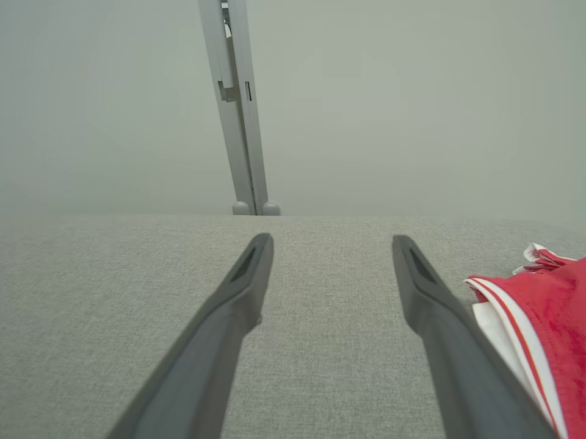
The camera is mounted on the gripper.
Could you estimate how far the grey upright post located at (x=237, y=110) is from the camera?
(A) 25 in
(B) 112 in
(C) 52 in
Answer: A
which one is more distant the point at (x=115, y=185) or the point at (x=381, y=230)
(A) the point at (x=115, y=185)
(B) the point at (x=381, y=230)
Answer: A
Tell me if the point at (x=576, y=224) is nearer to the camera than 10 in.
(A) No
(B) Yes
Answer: A
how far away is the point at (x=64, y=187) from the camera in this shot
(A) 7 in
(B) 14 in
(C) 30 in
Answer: C
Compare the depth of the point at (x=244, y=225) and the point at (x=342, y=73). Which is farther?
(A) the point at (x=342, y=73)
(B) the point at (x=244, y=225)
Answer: A
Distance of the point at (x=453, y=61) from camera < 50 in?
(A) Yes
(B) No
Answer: A
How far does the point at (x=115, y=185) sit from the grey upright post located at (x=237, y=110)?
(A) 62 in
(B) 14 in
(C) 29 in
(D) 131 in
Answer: B
